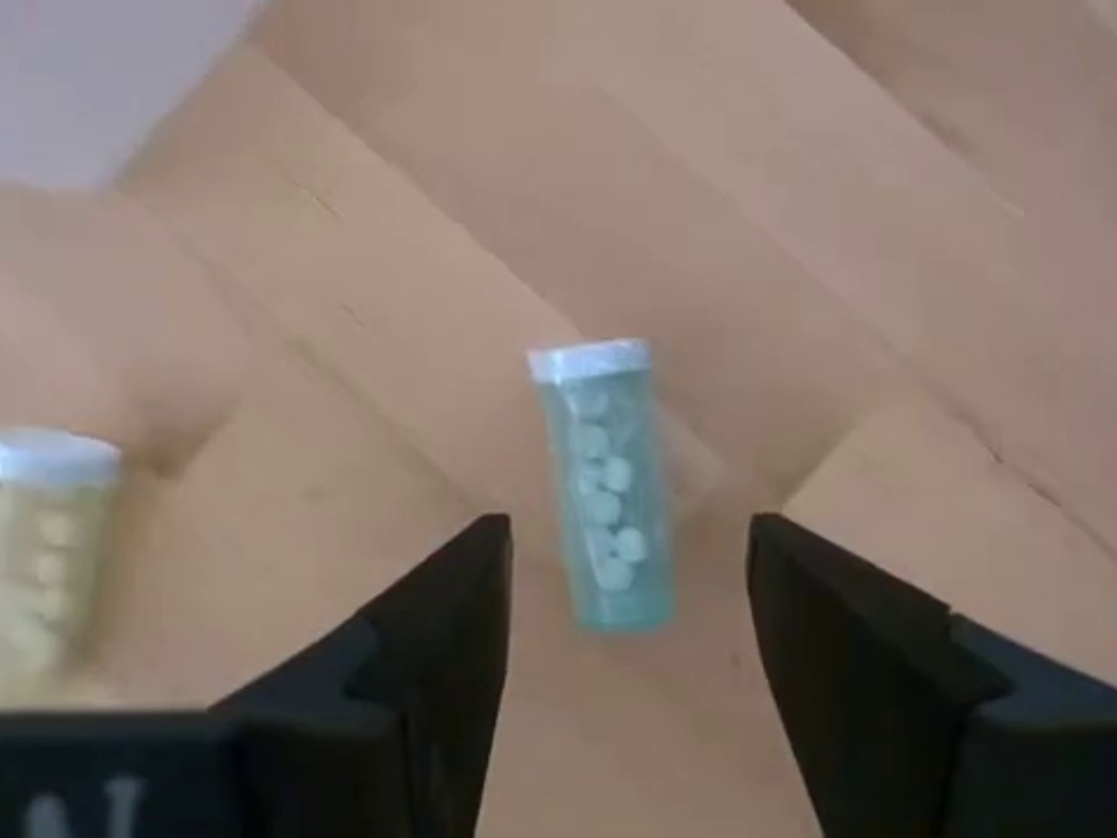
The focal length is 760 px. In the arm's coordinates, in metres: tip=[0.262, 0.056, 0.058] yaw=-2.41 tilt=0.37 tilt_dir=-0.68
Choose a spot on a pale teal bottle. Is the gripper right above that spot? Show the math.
Pale teal bottle: pixel (601, 476)
Where the gripper would land: (638, 506)
Gap right in the image ≈ -0.007 m
Gap up in the image ≈ 0.007 m
Image right, in the arm's axes = (cos(yaw), sin(yaw)) = (cos(-2.41), sin(-2.41)) = (-0.744, -0.668)
Image up, in the arm's axes = (-sin(yaw), cos(yaw)) = (0.668, -0.744)
Move = gap right · image right + gap up · image up = -0.007 · (-0.744, -0.668) + 0.007 · (0.668, -0.744) = (0.010, -0.001) m
New position = tip + move = (0.262, 0.056) + (0.010, -0.001) = (0.272, 0.055) m
Length of the move = √(0.010² + (-0.001)²) = 0.010 m
Lined up (within 0.02 m)? 0.010 < 0.02, so yes
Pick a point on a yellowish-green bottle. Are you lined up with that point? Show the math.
Yellowish-green bottle: pixel (40, 559)
Where the gripper would land: (638, 506)
Gap right in the image ≈ -0.144 m
Gap up in the image ≈ -0.015 m
Image right, in the arm's axes = (cos(yaw), sin(yaw)) = (cos(-2.41), sin(-2.41)) = (-0.744, -0.668)
Image up, in the arm's axes = (-sin(yaw), cos(yaw)) = (0.668, -0.744)
Move = gap right · image right + gap up · image up = -0.144 · (-0.744, -0.668) + (-0.015) · (0.668, -0.744) = (0.097, 0.107) m
New position = tip + move = (0.262, 0.056) + (0.097, 0.107) = (0.359, 0.163) m
Length of the move = √(0.097² + 0.107²) = 0.144 m
Lined up (within 0.02 m)? 0.144 ≥ 0.02, so no
